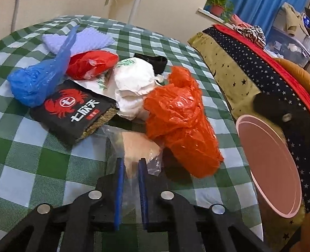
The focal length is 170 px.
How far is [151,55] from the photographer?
35.0cm

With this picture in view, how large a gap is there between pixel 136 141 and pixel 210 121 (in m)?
0.148

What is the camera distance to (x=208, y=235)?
63mm

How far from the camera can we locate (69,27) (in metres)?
0.312

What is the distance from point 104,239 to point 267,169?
1.482 ft

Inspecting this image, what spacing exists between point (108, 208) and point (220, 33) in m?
1.015

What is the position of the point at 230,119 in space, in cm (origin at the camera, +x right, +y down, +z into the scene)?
(13.2, -1.0, 27.0)

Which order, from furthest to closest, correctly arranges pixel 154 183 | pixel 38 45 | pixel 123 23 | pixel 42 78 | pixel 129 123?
pixel 123 23 > pixel 38 45 > pixel 129 123 > pixel 42 78 > pixel 154 183

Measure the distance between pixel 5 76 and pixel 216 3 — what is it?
6.208 feet

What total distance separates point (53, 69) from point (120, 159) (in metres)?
0.116

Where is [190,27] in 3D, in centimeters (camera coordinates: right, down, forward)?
(36.4, -92.1, 136.2)

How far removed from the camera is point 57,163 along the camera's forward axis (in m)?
0.125

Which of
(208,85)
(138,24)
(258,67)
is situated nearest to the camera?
(208,85)

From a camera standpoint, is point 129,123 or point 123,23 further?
point 123,23

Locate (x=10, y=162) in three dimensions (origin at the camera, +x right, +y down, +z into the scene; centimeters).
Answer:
(-12.3, 3.4, 10.2)

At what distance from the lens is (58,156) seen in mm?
129

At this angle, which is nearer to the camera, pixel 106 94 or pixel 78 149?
pixel 78 149

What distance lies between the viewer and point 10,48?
0.595 feet

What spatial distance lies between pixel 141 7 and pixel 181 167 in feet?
4.871

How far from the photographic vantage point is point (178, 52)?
43.3 centimetres

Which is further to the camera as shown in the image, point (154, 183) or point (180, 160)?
point (180, 160)

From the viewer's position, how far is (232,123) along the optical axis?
26.4cm

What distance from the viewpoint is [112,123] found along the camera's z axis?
0.181 metres
